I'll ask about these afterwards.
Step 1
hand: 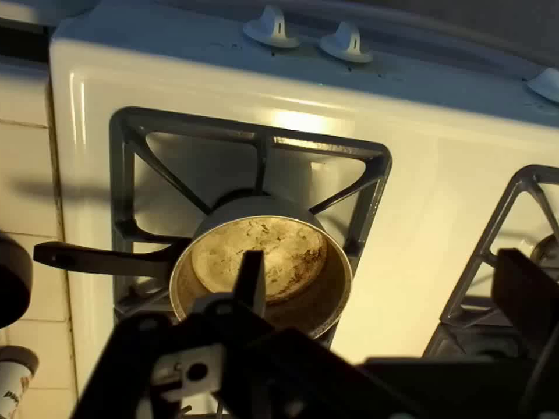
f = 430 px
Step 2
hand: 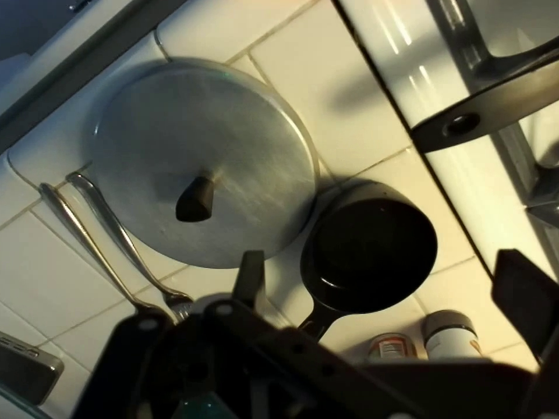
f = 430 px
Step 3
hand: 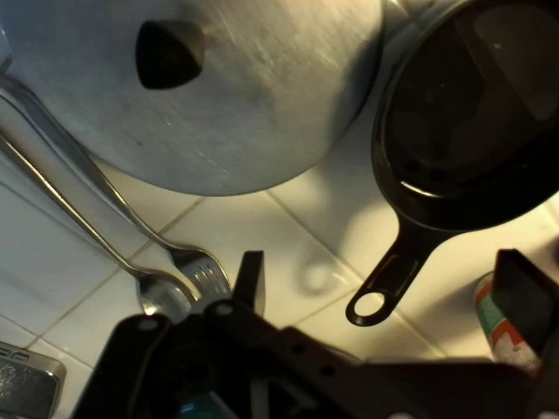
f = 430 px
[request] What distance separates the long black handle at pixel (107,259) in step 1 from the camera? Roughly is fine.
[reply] 0.35 m
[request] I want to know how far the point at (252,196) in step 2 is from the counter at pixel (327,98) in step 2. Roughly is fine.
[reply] 0.08 m
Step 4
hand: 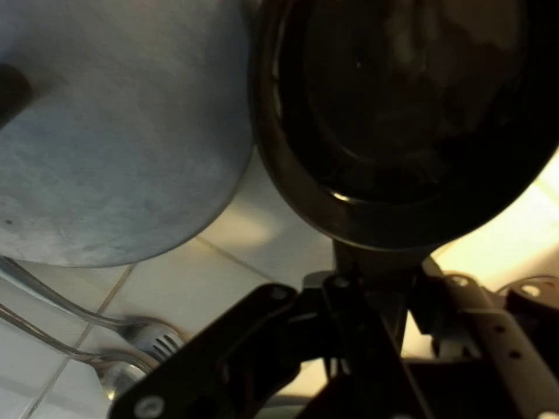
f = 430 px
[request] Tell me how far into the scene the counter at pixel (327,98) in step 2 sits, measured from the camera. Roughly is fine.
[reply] 0.28 m
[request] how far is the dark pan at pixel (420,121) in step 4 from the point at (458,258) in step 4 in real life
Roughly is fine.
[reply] 0.09 m
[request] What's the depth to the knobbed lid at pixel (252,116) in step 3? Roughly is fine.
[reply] 0.19 m
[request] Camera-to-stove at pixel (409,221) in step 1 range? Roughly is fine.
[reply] 0.47 m
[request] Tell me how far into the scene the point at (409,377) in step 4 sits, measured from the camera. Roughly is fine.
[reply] 0.08 m
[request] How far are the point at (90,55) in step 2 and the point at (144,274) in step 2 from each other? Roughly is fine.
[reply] 0.18 m
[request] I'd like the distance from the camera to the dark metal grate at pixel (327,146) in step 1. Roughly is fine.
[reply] 0.41 m
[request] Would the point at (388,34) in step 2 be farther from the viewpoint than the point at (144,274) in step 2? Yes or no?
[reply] no
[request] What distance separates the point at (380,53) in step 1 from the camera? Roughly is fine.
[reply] 0.43 m
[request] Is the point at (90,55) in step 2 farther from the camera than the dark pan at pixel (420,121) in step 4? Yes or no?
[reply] yes
